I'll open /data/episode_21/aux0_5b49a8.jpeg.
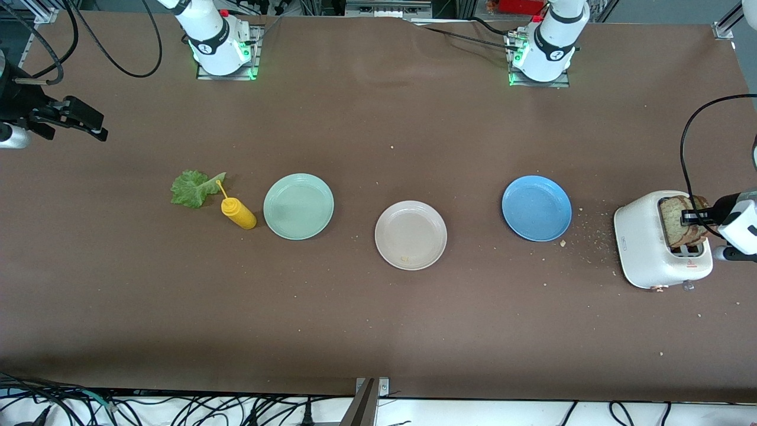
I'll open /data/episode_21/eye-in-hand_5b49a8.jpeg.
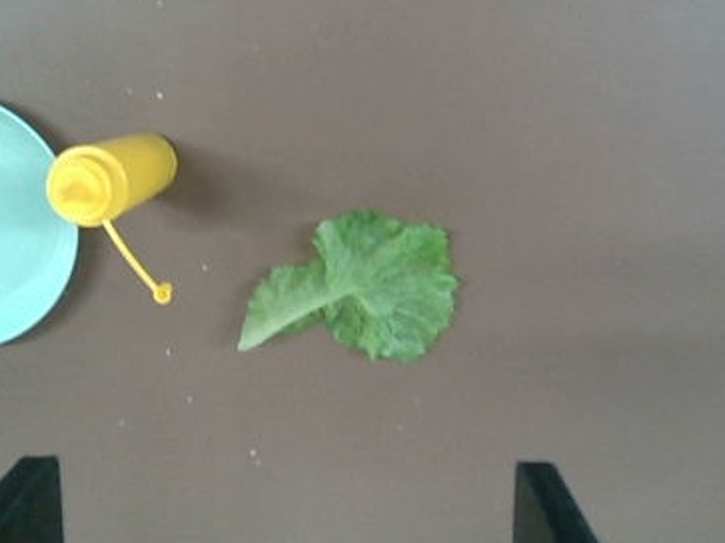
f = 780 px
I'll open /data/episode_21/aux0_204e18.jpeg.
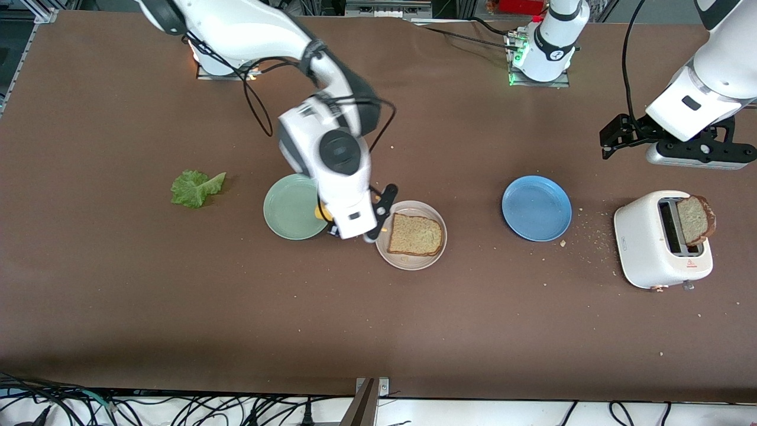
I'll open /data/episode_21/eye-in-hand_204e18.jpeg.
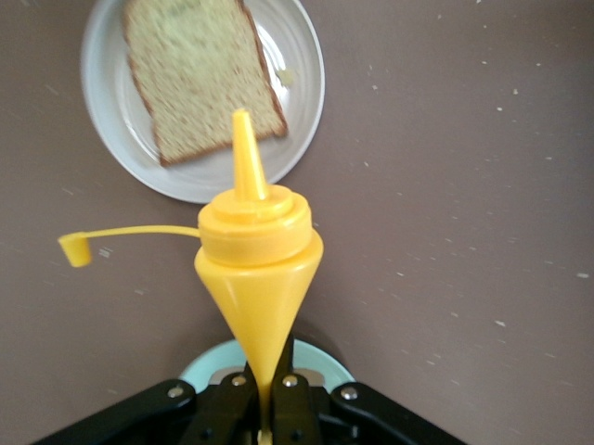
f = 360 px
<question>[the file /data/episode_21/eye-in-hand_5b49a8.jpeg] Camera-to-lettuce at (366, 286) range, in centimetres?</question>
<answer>58.6 cm.</answer>
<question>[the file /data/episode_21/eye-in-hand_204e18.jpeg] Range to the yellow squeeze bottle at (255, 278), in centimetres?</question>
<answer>11.6 cm.</answer>
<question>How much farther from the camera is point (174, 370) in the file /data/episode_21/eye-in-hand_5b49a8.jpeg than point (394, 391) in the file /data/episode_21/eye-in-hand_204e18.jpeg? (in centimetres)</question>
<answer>25.9 cm.</answer>
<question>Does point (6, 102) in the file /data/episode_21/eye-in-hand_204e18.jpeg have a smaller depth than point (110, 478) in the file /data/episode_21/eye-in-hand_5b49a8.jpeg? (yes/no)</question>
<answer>Yes.</answer>
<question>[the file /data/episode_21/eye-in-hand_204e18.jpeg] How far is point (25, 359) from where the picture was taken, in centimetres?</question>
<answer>37.1 cm.</answer>
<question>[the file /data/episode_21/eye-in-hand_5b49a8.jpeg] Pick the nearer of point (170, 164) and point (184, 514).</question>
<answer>Point (170, 164).</answer>
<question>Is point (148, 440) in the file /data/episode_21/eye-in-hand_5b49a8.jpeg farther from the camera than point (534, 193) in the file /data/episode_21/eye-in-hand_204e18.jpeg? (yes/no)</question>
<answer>Yes.</answer>
